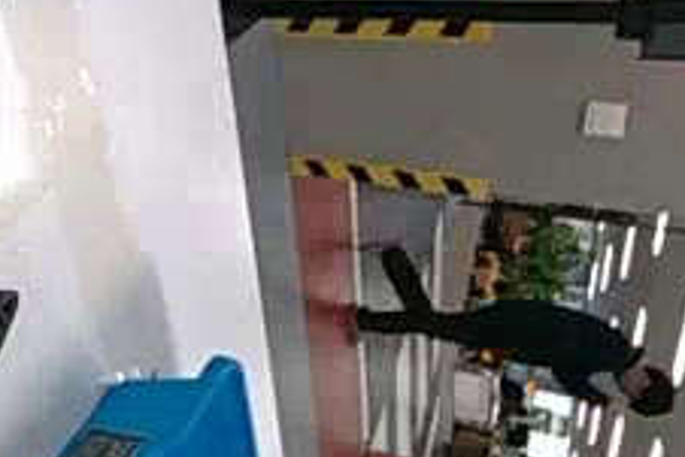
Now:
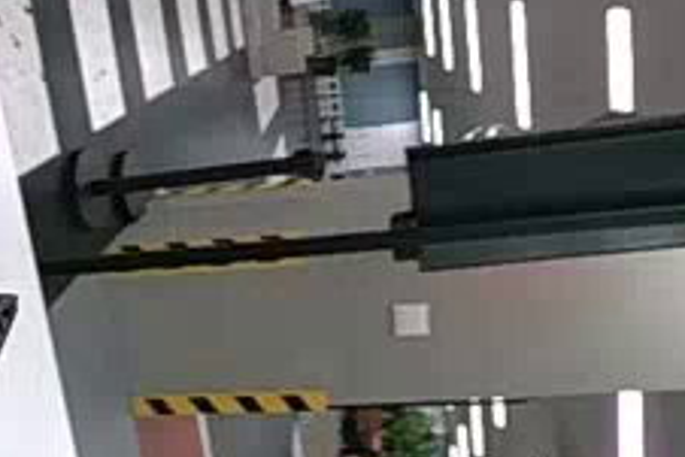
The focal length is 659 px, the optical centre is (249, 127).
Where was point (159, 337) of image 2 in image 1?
[323, 102]
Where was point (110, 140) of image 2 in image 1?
out of view
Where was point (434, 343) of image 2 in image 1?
[627, 147]
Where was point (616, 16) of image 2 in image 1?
out of view
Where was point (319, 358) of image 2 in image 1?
[489, 146]
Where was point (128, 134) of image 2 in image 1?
out of view
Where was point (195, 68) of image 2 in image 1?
out of view
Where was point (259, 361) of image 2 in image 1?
[423, 139]
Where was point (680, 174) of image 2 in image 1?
out of view
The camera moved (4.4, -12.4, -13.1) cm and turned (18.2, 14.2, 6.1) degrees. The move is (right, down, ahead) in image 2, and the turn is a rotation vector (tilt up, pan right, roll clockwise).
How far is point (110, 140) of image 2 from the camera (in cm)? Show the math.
In image 1: out of view, so can't triangulate
Depth by eye ≈ 285.3 cm
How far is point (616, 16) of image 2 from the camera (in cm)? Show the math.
In image 1: out of view, so can't triangulate
Depth by eye ≈ 407.5 cm
